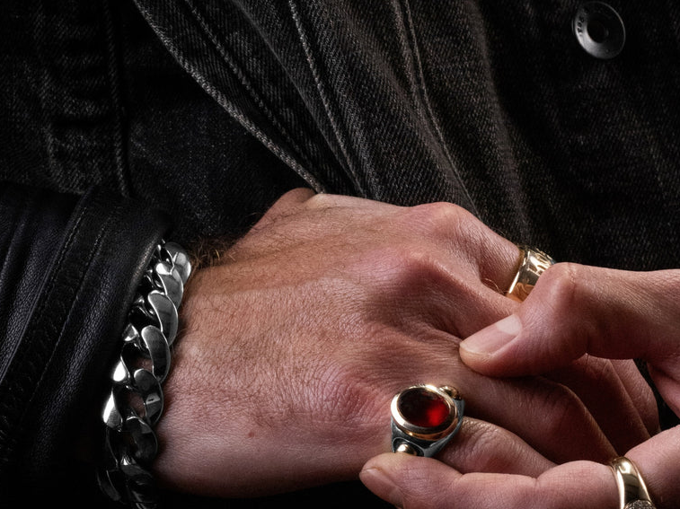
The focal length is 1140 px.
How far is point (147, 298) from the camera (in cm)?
35.0
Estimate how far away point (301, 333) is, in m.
0.343
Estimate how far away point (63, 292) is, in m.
0.342
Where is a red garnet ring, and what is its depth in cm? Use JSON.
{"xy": [426, 418], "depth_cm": 32.3}
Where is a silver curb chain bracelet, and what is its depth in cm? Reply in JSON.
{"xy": [142, 381], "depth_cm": 34.4}
